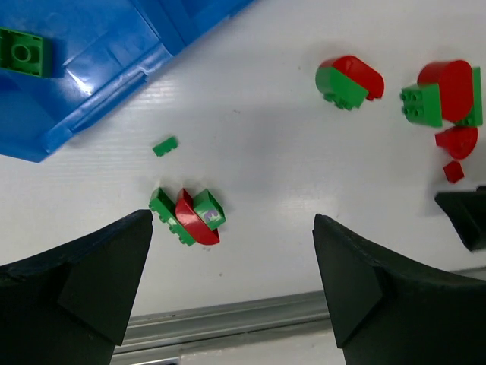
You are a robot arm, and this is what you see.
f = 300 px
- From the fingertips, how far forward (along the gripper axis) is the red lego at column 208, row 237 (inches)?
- That'd be 2.9 inches.
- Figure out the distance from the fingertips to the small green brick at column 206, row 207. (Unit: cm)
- That's about 15.5 centimetres.
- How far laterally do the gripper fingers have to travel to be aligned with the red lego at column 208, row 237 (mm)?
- For the red lego at column 208, row 237: 31 millimetres to the left.
